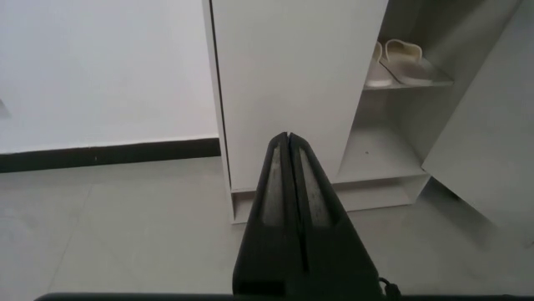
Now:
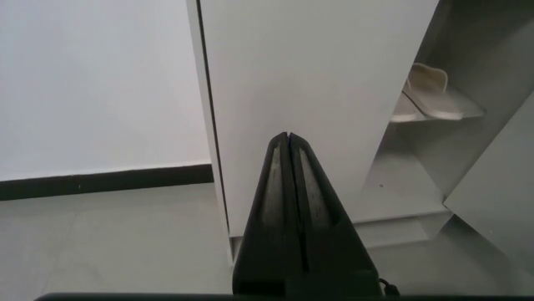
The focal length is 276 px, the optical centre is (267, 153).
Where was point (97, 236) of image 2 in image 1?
[113, 200]
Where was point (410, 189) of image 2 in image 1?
[392, 154]
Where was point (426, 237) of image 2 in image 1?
[408, 200]
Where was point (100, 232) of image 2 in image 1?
[116, 197]
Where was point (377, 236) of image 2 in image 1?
[362, 200]
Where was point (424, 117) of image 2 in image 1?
[398, 84]
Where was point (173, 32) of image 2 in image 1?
[184, 13]
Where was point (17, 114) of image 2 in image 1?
[45, 88]
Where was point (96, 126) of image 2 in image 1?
[113, 100]
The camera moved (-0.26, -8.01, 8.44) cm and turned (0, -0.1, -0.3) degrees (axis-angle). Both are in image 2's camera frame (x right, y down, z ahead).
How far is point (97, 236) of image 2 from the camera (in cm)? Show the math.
Match in image 1: (113, 200)
Lens distortion: small
With the camera's turn undone = (113, 200) rotated by (0, 0.1, 0.3) degrees = (113, 199)
Parallax in y = 199 - 236 = -37 px
Pixels from centre = 199 - 153 = 46 px
Depth = (focal length * move down - pixels from centre * move ahead) / parallax = (276 * (-8.01) - 46 * 8.44) / (-37) = (-2210.76 - 388.24) / (-37) = -2599 / (-37) = 70.2 cm
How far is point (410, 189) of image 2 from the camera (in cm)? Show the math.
Match in image 1: (392, 154)
Lens distortion: small
With the camera's turn undone = (392, 154) rotated by (0, 0.1, 0.3) degrees = (393, 155)
Parallax in y = 155 - 189 = -34 px
Pixels from centre = 155 - 153 = 2 px
Depth = (focal length * move down - pixels from centre * move ahead) / parallax = (276 * (-8.01) - 2 * 8.44) / (-34) = (-2210.76 - 16.88) / (-34) = -2227.64 / (-34) = 65.5 cm
